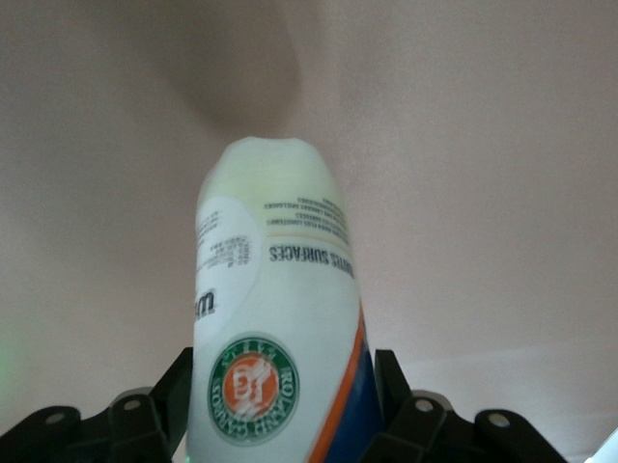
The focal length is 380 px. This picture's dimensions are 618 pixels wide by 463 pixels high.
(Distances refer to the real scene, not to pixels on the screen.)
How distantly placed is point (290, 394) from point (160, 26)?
0.207m

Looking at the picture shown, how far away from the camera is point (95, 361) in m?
0.412

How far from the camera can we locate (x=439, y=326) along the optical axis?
1.362 feet

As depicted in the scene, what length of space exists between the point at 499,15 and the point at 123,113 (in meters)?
0.236

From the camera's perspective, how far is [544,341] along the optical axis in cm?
45.1

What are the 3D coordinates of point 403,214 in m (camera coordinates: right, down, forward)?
(0.075, -0.017, 0.308)

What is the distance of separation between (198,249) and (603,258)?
392 mm

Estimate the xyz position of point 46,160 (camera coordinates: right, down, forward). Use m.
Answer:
(-0.181, -0.051, 0.253)

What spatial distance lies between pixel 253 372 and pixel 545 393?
1.958 feet

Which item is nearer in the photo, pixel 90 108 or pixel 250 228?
pixel 250 228

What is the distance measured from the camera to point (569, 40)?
0.228 m

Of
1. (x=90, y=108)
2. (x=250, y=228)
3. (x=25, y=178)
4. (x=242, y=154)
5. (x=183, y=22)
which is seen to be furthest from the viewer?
(x=25, y=178)

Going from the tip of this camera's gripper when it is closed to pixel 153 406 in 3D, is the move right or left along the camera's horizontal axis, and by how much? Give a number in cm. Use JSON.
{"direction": "left", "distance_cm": 3.7}

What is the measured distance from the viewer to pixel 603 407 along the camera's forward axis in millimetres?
592

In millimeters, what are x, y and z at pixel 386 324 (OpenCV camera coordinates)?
(81, 97, 406)

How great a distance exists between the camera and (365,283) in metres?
0.361

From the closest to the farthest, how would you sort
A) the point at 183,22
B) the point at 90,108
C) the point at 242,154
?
the point at 242,154 < the point at 183,22 < the point at 90,108

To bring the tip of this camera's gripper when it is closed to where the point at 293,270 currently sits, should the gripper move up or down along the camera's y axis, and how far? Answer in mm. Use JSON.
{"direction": "up", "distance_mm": 51}

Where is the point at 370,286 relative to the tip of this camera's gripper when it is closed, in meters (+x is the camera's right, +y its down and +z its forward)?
(0.067, -0.012, 0.200)

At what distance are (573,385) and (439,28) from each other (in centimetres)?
55.0

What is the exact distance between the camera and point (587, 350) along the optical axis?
1.546 feet

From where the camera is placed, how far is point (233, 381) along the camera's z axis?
4.22 inches

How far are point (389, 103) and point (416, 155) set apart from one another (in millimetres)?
47

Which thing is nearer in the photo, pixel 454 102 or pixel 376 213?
pixel 454 102

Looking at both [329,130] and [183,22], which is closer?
[183,22]

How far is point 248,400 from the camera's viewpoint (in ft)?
0.341

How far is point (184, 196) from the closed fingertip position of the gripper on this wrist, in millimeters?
171
